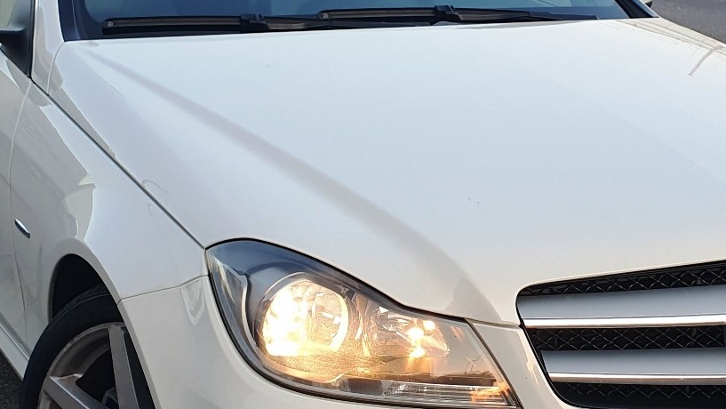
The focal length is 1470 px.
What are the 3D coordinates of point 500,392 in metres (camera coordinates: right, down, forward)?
(0.23, 0.32, 2.45)

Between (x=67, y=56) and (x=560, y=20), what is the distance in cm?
138

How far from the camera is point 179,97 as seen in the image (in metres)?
3.16

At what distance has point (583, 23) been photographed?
4.06 m

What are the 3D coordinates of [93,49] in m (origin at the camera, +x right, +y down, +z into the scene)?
(-0.62, -0.36, 3.49)

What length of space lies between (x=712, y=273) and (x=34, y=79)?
5.75ft

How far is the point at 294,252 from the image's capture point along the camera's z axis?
2.55 meters

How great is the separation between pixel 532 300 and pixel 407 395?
0.88ft

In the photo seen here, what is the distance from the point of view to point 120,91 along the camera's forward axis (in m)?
3.23

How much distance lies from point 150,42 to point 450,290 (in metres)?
1.37

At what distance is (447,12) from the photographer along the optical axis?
13.1ft

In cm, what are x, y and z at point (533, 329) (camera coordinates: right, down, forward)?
(29, 21, 247)

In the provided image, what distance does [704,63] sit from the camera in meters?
3.71

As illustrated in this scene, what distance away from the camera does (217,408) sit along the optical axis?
8.20 ft

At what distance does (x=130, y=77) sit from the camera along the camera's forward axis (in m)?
3.30

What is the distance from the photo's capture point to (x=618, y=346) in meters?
2.52
